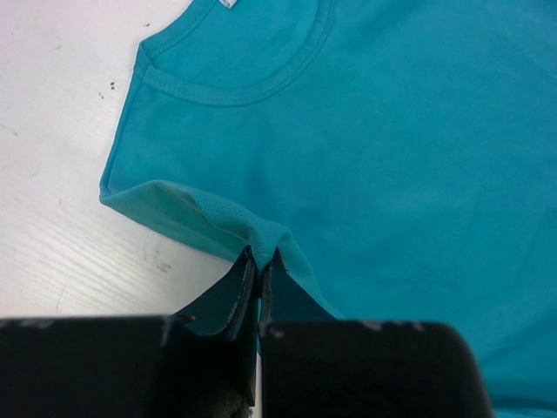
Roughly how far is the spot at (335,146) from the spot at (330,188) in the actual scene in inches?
Roughly 1.3 inches in a straight line.
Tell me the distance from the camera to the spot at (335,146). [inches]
The depth is 11.0 inches.
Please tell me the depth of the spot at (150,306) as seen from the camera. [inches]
The spot at (150,306) sits about 9.8 inches away.
